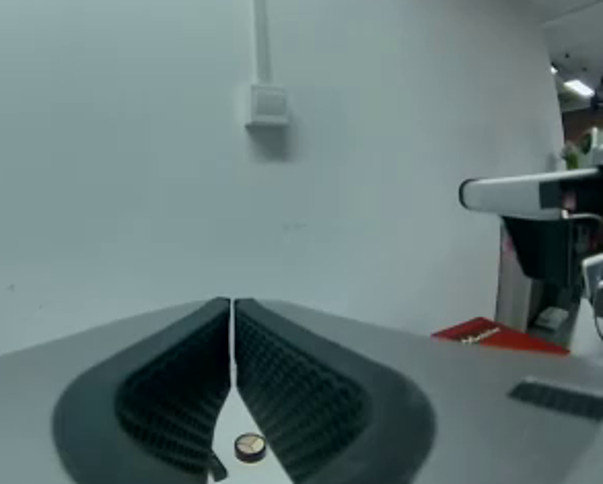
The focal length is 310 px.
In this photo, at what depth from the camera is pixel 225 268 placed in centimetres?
65.3

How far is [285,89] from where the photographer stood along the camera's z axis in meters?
0.61

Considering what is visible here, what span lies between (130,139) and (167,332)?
0.55 metres

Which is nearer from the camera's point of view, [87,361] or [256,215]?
[87,361]

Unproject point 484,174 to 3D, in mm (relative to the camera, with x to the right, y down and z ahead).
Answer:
(692, -217, 1122)

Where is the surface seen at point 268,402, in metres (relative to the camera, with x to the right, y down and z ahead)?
(-0.009, 0.054, 0.104)

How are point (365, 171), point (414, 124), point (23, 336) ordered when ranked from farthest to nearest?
point (414, 124)
point (365, 171)
point (23, 336)

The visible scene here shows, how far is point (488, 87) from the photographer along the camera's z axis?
1.12 metres

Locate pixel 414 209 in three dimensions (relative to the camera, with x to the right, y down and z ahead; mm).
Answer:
(332, -86, 925)

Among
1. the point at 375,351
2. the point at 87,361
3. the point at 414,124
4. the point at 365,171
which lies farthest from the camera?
the point at 414,124

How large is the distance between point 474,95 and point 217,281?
1111 mm

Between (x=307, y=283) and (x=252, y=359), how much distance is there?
658 mm

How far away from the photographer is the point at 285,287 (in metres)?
0.73

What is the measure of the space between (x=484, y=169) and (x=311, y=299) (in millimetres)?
837

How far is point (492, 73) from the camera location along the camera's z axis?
1136mm

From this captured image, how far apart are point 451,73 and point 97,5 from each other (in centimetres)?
111.6

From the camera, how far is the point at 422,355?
3.38 inches

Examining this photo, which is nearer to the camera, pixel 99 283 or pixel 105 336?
pixel 105 336

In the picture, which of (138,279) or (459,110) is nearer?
(138,279)

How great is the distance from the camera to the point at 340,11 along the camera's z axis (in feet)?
2.32

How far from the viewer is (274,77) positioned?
638mm

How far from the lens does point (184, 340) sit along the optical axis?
0.287ft

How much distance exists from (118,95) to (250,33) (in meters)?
0.34
